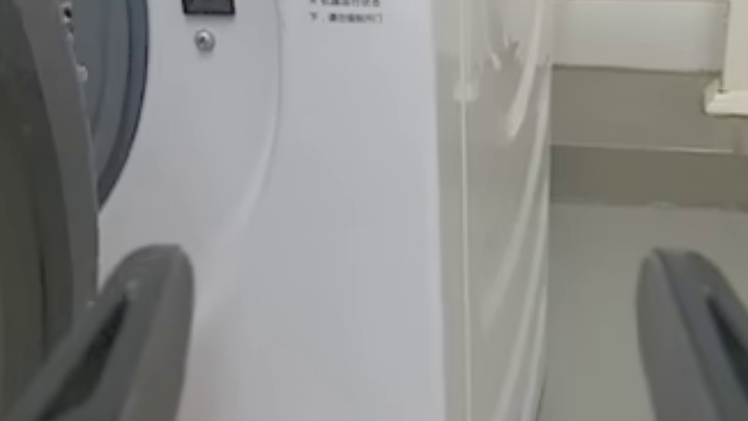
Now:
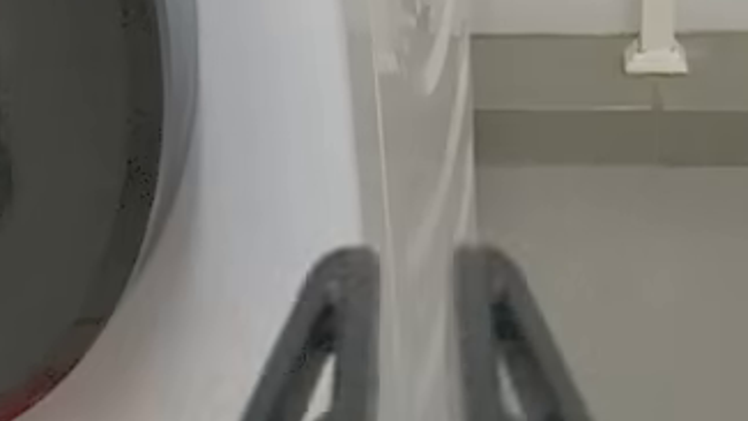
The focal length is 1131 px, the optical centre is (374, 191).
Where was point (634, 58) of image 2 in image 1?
[714, 98]
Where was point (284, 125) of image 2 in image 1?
[364, 179]
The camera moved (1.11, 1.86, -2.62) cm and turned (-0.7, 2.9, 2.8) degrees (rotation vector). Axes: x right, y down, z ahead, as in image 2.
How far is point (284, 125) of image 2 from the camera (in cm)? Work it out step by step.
In image 1: (364, 179)
Lens distortion: small
With the camera's turn undone = (364, 179) rotated by (0.7, -2.9, -2.8) degrees = (306, 167)
Disparity in y = 167 - 125 = 42 px
Pixels from centre = 167 - 191 = -24 px
Depth = (focal length * move down - pixels from centre * move ahead) / disparity = (1131 * 1.86 - (-24) * (-2.62)) / 42 = (2103.66 - 62.88) / 42 = 2040.78 / 42 = 48.6 cm
